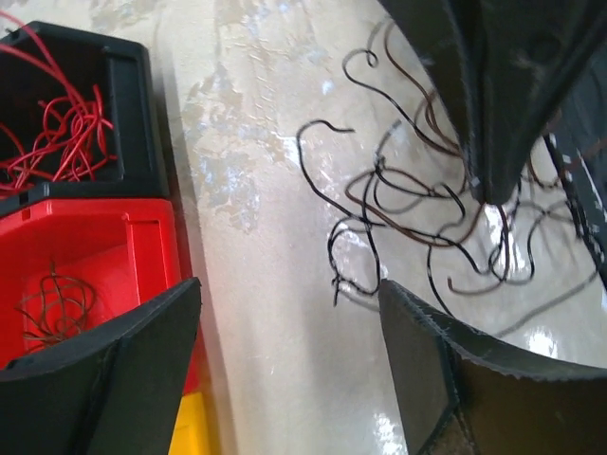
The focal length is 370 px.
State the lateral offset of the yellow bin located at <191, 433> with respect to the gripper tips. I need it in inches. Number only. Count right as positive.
-2.3
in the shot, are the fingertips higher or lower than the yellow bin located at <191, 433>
higher
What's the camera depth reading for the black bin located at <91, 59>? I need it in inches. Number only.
9.8
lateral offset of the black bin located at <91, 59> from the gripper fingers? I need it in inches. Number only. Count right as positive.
-5.5
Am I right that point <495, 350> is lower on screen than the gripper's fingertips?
yes
